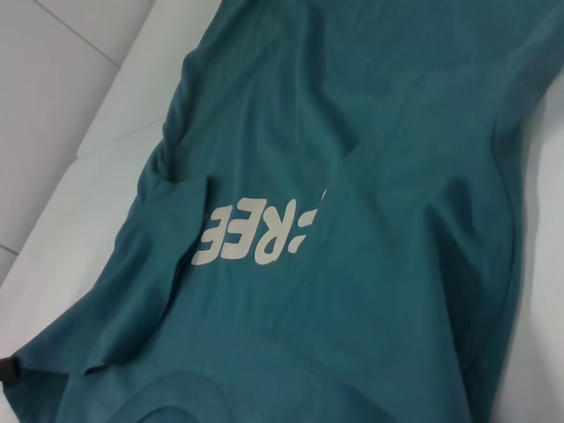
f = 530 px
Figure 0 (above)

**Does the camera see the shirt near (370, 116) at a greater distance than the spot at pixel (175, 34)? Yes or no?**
No

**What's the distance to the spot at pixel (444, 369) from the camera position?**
22.2 cm

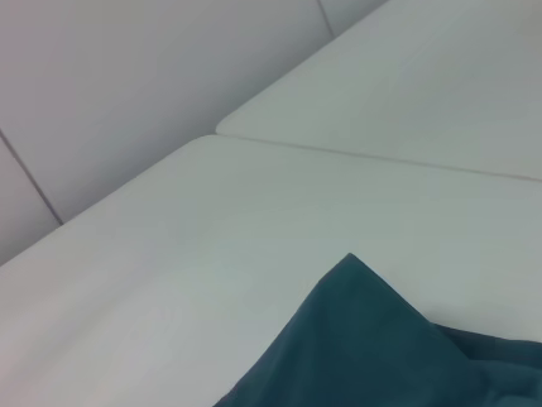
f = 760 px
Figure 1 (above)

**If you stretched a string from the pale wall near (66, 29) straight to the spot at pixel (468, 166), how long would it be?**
44.3 cm

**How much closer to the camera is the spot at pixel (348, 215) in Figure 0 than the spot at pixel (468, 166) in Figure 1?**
19.2 cm

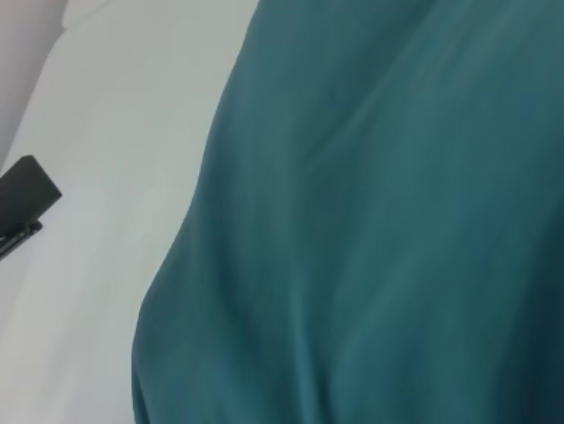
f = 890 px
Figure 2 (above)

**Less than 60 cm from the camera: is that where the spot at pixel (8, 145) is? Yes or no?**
No

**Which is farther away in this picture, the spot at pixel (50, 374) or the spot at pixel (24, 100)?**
The spot at pixel (24, 100)

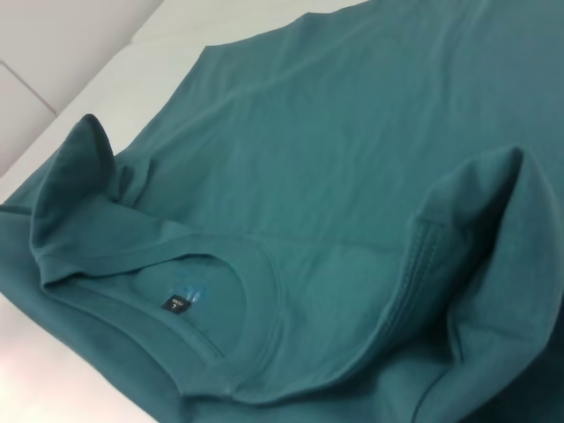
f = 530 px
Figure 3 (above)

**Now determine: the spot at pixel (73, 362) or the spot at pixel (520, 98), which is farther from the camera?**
The spot at pixel (73, 362)

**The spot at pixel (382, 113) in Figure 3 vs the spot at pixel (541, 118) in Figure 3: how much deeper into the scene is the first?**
7.6 cm

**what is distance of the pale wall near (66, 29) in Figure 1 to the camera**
77.1 cm

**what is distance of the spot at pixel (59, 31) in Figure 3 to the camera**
93.0 cm

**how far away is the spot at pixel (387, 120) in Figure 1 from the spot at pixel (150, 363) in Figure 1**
28.8 cm

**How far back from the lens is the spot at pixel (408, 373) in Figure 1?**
35.7 cm

